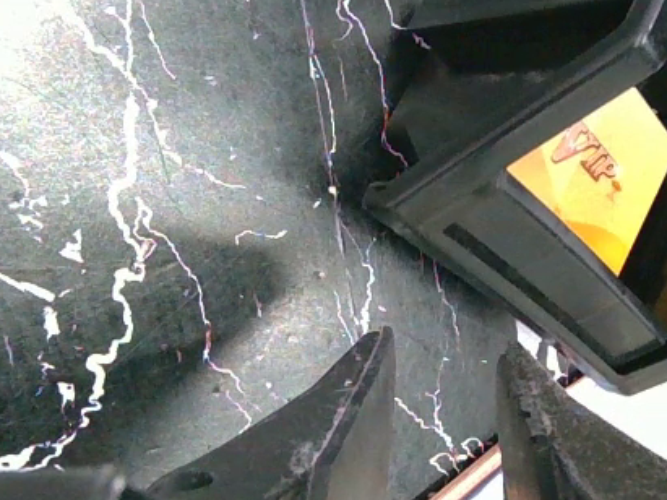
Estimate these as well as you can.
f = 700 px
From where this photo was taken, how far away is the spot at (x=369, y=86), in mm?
182 mm
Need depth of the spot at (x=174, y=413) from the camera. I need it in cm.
16.5 cm
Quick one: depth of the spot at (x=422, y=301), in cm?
20.1 cm
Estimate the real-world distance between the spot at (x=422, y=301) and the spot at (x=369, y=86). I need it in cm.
6.2 cm
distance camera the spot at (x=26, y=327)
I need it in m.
0.147 m
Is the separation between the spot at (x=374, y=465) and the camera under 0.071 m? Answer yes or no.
No
